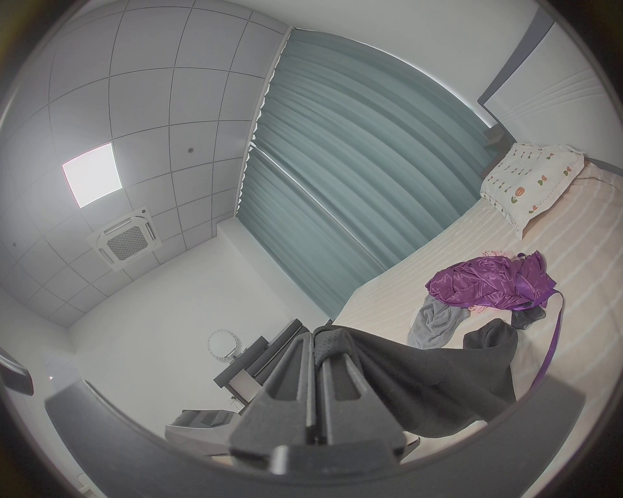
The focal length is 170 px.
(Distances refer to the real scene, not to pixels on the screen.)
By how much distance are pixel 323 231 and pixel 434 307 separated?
180.8 centimetres

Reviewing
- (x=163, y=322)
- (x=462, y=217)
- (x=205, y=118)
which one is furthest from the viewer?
(x=163, y=322)

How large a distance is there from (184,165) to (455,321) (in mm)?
2752

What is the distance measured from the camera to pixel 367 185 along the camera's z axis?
1584mm

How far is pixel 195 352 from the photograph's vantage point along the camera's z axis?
2.11 meters

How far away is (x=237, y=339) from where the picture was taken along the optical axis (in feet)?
8.15

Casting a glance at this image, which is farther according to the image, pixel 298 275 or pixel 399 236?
pixel 298 275

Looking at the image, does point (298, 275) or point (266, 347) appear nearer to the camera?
point (266, 347)

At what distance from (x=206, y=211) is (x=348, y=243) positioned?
8.023 ft

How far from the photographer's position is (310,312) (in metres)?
2.94

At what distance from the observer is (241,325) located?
103.54 inches

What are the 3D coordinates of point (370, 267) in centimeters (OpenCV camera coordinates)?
(73.7, 23.2, 201.6)

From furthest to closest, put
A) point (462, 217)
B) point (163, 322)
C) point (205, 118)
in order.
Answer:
1. point (163, 322)
2. point (205, 118)
3. point (462, 217)

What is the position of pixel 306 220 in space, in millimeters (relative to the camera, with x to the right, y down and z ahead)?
(-59, -392, 2281)

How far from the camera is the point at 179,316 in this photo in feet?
7.47

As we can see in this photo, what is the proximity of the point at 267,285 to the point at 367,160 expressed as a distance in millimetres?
2476

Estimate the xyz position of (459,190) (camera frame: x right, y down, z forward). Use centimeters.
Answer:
(126.2, -50.1, 109.3)

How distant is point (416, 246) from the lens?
5.099ft

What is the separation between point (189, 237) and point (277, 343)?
8.036 ft

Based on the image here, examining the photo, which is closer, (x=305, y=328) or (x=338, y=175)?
(x=338, y=175)

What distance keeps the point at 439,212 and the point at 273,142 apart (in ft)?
6.93

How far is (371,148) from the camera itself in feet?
4.54

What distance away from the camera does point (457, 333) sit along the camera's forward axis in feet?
1.27
